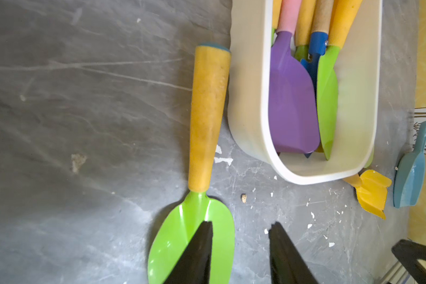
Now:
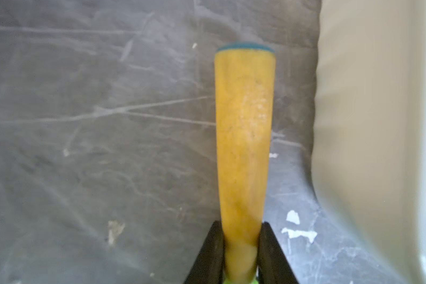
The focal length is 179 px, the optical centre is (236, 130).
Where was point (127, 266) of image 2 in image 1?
[91, 188]
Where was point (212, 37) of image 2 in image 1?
[152, 16]
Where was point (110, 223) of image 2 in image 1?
[72, 155]
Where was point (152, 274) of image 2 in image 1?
[113, 192]
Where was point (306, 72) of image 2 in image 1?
hidden
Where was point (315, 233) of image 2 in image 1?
[232, 159]
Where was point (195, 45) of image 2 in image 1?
[138, 20]
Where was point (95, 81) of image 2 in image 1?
[48, 38]
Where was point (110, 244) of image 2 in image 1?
[75, 172]
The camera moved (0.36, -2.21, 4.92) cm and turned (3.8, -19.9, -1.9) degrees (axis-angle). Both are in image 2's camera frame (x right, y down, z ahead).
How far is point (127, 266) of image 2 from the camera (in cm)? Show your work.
Match in image 1: (91, 188)
Lens distortion: small, but non-square pixels can throw off triangulation
Estimated depth ≈ 8.8 cm
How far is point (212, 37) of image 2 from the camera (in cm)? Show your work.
Match in image 1: (152, 16)
Lens distortion: small, but non-square pixels can throw off triangulation
Estimated depth ≈ 9.9 cm
